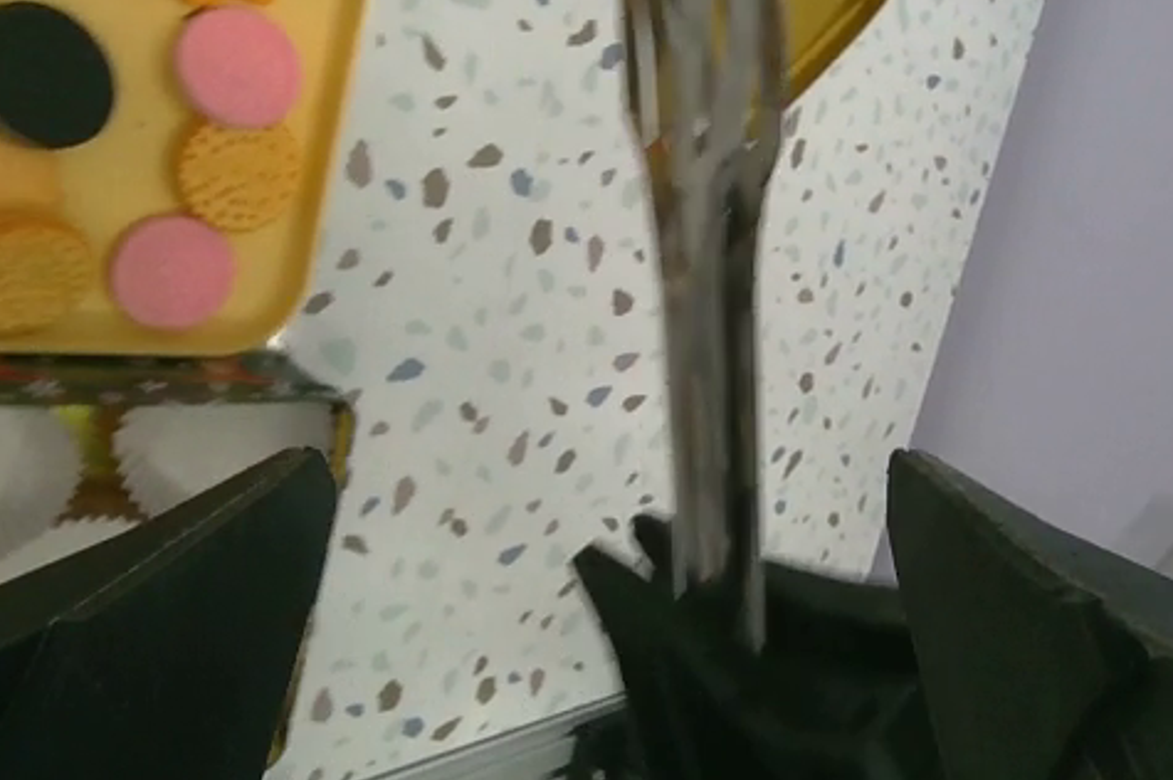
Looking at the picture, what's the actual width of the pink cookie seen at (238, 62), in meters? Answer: 0.043 metres
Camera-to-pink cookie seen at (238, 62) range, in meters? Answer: 0.349 metres
